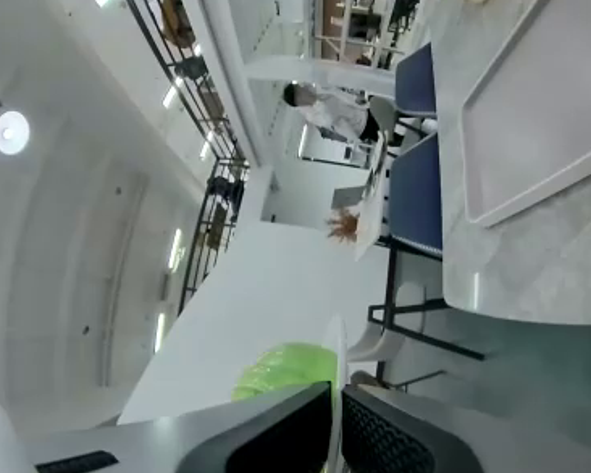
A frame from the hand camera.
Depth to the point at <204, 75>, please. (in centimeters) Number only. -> 369.1
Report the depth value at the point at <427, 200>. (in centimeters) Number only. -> 62.8
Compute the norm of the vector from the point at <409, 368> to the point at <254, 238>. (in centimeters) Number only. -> 253.5
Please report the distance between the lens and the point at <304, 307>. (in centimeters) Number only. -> 293.7
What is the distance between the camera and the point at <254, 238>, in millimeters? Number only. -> 3405
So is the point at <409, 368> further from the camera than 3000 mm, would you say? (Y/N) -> N
